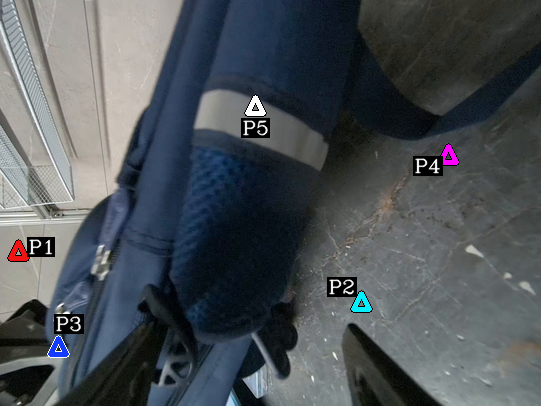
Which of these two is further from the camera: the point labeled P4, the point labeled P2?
The point labeled P2.
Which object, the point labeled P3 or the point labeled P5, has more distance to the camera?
The point labeled P3.
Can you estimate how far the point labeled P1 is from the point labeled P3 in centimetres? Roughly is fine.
87 cm.
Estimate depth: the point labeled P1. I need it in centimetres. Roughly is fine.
68 cm.
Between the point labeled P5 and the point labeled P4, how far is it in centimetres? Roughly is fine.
14 cm.
